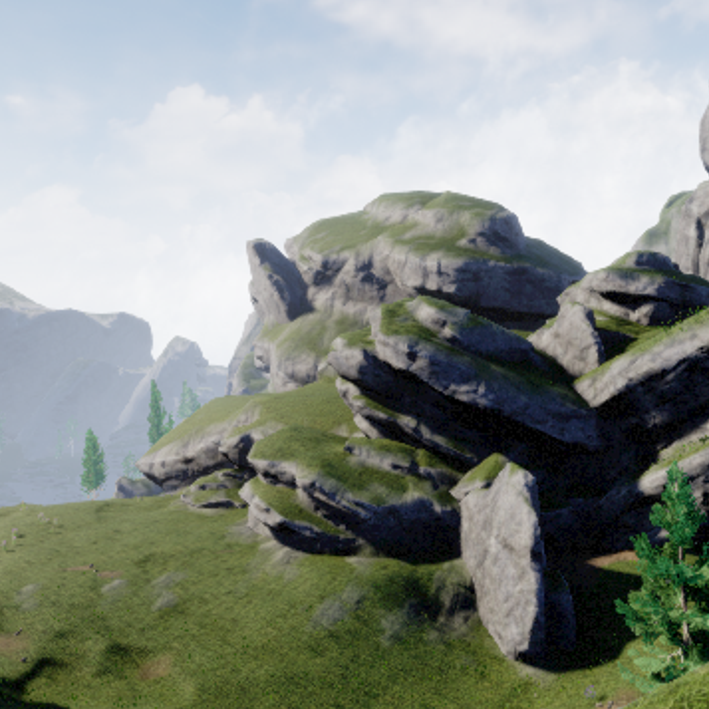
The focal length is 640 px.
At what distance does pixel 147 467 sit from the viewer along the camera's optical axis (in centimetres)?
6155

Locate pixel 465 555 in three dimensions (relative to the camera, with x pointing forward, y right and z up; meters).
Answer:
(38.22, 6.24, -11.55)

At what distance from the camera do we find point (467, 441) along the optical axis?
4290 centimetres

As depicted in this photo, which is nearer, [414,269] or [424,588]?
[424,588]

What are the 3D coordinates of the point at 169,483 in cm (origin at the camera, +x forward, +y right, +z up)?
(5997, -1782, -1225)

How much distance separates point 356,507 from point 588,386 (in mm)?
16132

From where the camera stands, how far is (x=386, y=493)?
4030 centimetres

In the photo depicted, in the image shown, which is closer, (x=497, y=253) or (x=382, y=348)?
(x=382, y=348)

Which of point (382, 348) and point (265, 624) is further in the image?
point (382, 348)

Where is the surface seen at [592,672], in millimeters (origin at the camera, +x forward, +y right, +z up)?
(30334, 10486, -14159)

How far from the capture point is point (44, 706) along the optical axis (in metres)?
25.7

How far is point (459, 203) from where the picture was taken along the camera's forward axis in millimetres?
73536

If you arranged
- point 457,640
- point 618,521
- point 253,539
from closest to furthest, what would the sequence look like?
point 457,640 → point 618,521 → point 253,539

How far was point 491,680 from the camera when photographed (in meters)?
31.3

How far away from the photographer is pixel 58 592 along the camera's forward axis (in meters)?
35.2

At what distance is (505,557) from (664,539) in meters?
9.44

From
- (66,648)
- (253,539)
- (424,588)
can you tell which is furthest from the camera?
(253,539)

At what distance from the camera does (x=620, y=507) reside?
3888 cm

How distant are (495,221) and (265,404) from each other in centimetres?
3202

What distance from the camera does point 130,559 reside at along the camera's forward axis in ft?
130

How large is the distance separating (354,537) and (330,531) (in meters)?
1.49

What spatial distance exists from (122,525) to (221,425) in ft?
48.0

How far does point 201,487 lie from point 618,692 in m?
32.7
